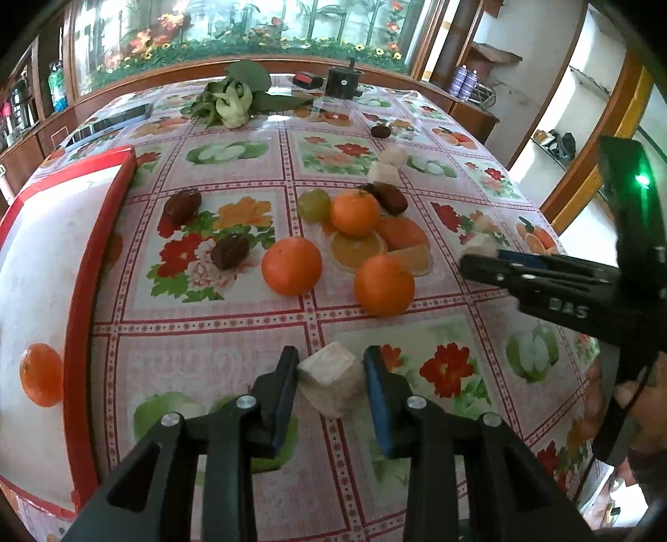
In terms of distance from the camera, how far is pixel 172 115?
26.8 cm

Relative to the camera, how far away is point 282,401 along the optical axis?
0.082m

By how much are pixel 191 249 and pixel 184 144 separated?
0.169 meters

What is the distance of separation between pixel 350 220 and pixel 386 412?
126 mm

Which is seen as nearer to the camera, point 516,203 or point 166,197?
point 166,197

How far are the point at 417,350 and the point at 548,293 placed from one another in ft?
0.276

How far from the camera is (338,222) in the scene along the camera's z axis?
6.76 inches

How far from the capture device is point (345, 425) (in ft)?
0.377

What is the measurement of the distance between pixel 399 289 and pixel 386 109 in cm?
43.0

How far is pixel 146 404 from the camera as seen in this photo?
3.81 inches

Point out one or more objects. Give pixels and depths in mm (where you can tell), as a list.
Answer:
- red-rimmed white tray (100, 234)
- pale fruit chunk (329, 383): 97 mm
- green grape (314, 205): 173 mm
- lone date (379, 131): 293 mm

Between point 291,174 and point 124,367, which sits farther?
point 291,174

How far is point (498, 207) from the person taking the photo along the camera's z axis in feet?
0.876

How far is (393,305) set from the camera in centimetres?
13.6

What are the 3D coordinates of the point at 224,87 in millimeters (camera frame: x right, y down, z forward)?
(-145, -274, 250)

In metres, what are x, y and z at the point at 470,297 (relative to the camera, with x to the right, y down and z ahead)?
(0.109, 0.008, 0.177)

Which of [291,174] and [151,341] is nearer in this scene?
[151,341]

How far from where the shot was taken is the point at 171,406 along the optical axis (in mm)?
101
